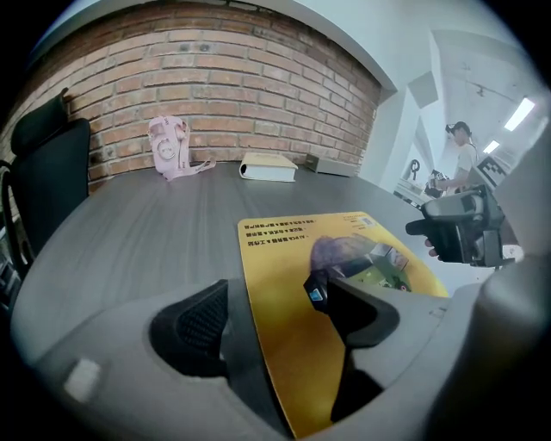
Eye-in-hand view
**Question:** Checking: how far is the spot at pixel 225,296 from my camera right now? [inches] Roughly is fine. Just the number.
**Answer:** 3

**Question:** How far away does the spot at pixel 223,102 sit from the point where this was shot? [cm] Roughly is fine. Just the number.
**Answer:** 36

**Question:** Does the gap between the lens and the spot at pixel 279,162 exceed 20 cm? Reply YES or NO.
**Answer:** YES.

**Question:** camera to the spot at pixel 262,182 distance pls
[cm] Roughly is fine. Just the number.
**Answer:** 34

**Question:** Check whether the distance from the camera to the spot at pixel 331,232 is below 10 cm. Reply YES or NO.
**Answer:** NO.

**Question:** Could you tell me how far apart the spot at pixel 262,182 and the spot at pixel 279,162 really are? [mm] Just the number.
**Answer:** 98

